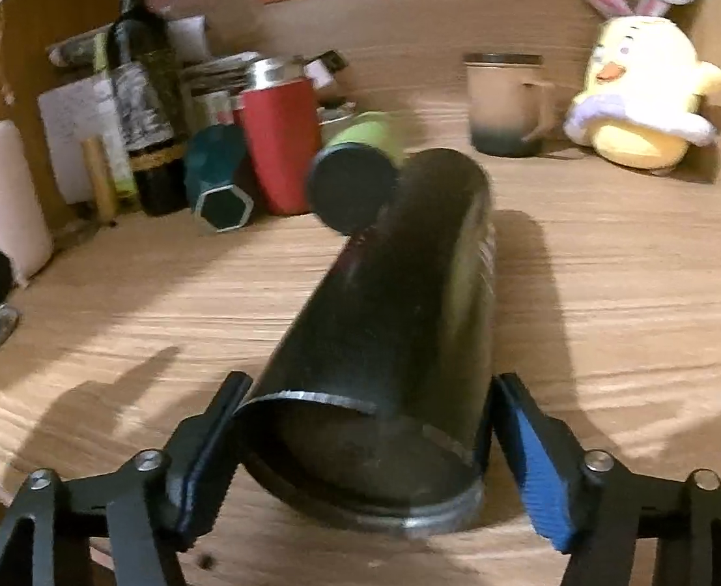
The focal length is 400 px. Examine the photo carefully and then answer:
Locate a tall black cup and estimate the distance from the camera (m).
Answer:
(404,303), 0.104 m

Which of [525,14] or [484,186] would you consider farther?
[525,14]

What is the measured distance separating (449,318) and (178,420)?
0.119 m

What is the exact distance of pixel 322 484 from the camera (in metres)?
0.109

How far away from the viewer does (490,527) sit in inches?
3.94

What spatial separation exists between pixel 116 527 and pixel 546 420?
0.096 m

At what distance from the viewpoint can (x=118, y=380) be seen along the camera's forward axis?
0.566 feet

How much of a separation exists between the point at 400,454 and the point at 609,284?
0.543ft

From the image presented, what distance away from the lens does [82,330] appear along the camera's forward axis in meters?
0.214

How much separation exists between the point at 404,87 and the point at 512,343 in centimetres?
40.1

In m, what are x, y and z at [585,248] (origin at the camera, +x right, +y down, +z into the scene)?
(0.143, -0.028, 0.226)

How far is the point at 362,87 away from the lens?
461 mm

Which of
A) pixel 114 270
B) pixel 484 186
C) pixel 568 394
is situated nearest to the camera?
pixel 568 394

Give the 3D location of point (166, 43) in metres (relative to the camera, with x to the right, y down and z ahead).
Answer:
(-0.193, -0.242, 0.305)

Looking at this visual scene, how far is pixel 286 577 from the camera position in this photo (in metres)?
0.094

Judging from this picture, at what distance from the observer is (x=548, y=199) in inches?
11.75

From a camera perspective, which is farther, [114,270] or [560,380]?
[114,270]

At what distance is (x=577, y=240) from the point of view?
236 mm
